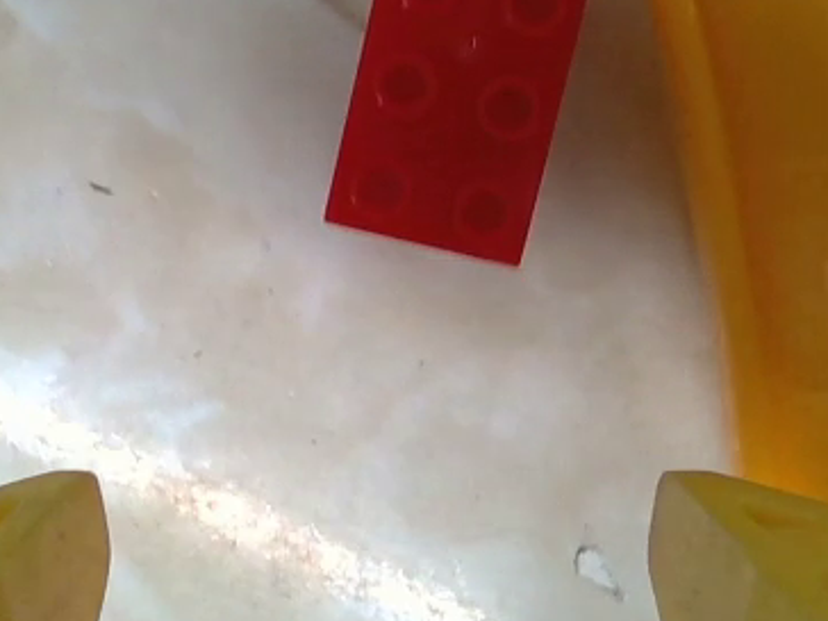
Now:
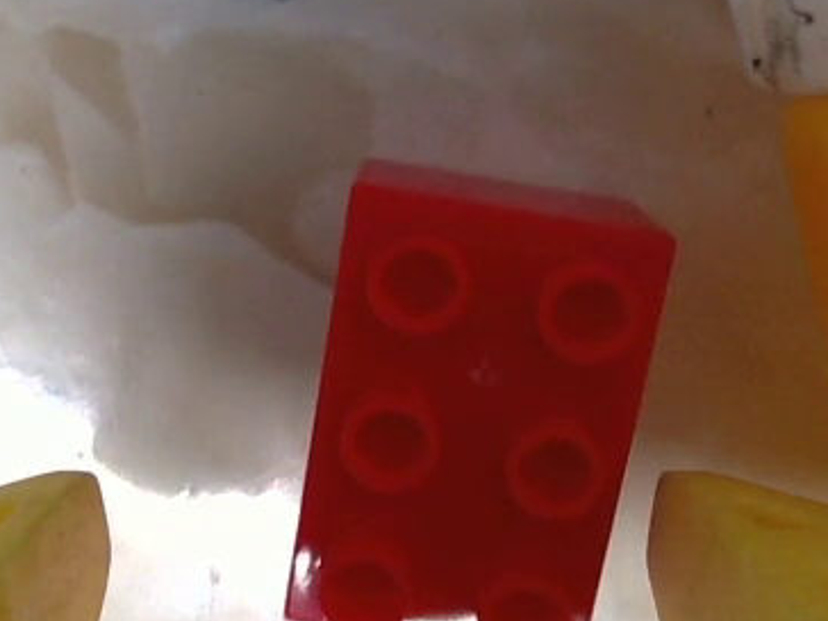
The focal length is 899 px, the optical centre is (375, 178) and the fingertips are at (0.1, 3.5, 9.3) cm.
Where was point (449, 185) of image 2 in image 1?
out of view
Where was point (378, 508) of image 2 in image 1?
[394, 132]
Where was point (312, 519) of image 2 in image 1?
[350, 139]
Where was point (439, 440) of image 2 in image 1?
[436, 86]
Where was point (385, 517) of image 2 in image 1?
[397, 143]
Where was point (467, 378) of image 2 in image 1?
[456, 54]
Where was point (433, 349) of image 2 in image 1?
[435, 26]
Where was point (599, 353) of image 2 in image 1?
[540, 31]
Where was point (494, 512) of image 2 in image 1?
[468, 139]
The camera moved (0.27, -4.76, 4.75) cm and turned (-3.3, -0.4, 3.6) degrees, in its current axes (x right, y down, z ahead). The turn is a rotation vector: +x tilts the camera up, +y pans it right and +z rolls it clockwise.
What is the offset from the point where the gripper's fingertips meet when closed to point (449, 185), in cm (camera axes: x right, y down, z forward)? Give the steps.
Match in image 1: out of view, so can't triangulate
Depth ≈ 9.3 cm
Right of the camera = (x - centre x) * depth / focal length = (449 - 375) * 9.3 / 899 = 0.8 cm
Down from the camera = (y - centre y) * depth / focal length = (185 - 178) * 9.3 / 899 = 0.1 cm
Offset = (right, down, depth) - fingertips = (0.8, 0.1, 9.3) - (0.1, 3.5, 9.3) = (0.7, -3.4, 0.0) cm
Would the fingertips close on that exact spot? no
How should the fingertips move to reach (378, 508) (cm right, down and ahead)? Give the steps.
Match in image 1: (394, 132)
Lens distortion: small
With the camera's turn undone = (394, 132) rotated by (3.3, 0.4, -3.6) degrees = (396, 79)
Shift in y = 79 - 508 = -429 px
Pixels from centre = 79 - 178 = -99 px
Depth = (focal length * move down - pixels from centre * move ahead) / shift = (899 * (-4.76) - (-99) * 4.75) / (-429) = (-4279.24 - (-470.25)) / (-429) = -3808.99 / (-429) = 8.9 cm
Right of the camera = (x - centre x) * depth / focal length = (378 - 375) * 8.9 / 899 = 0.0 cm
Down from the camera = (y - centre y) * depth / focal length = (508 - 178) * 8.9 / 899 = 3.3 cm
Offset = (right, down, depth) - fingertips = (0.0, 3.3, 8.9) - (0.1, 3.5, 9.3) = (-0.1, -0.2, -0.4) cm
Would the fingertips close on that exact spot? yes
